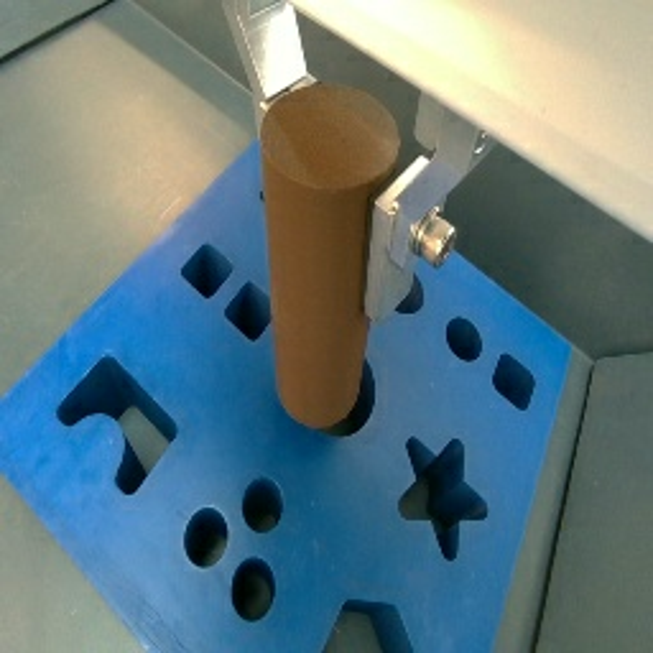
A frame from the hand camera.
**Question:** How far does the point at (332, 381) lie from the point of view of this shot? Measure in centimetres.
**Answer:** Depth: 15.8 cm.

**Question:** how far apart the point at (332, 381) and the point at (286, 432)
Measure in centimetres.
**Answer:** It's about 5.2 cm.

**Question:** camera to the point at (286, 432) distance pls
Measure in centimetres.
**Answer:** 19.8 cm, roughly.

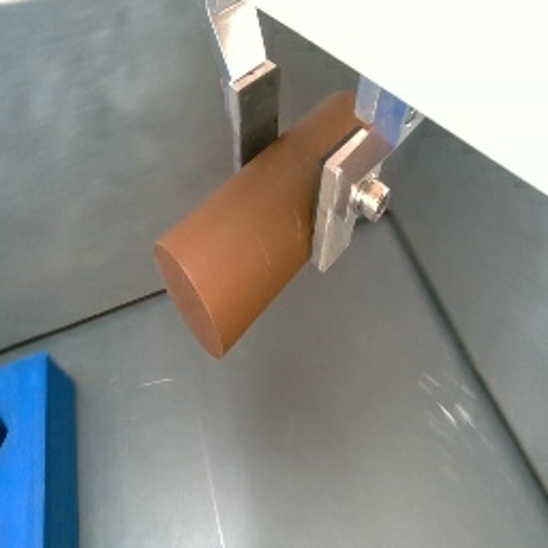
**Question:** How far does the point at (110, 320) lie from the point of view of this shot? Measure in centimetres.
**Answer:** Depth: 33.2 cm.

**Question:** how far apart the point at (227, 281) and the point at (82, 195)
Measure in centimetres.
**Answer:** It's about 24.7 cm.

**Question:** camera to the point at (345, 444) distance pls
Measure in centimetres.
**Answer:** 28.5 cm, roughly.

